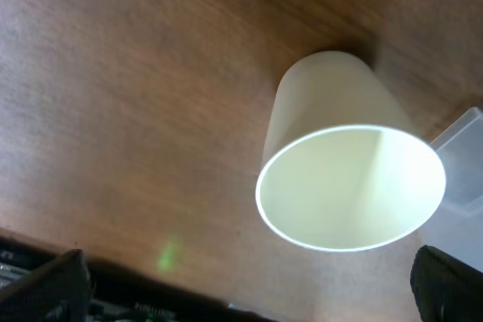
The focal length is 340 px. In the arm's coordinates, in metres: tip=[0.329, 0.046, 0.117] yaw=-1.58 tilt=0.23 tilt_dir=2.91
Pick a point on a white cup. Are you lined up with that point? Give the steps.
White cup: pixel (352, 181)
Going straight down, the gripper lands at: (266, 66)
Gap right in the image ≈ 0.050 m
Gap up in the image ≈ -0.049 m
Image right, in the arm's axes = (cos(yaw), sin(yaw)) = (cos(-1.58), sin(-1.58)) = (-0.009, -1.000)
Image up, in the arm's axes = (-sin(yaw), cos(yaw)) = (1.000, -0.009)
Move = gap right * image right + gap up * image up = 0.050 * (-0.009, -1.000) + (-0.049) * (1.000, -0.009) = (-0.049, -0.050) m
Goal = tip + move = (0.329, 0.046) + (-0.049, -0.050) = (0.280, -0.004) m
Length of the move = sqrt((-0.049)^2 + (-0.050)^2) = 0.070 m
Lined up (within 0.02 m)? 0.070 >= 0.02, so no
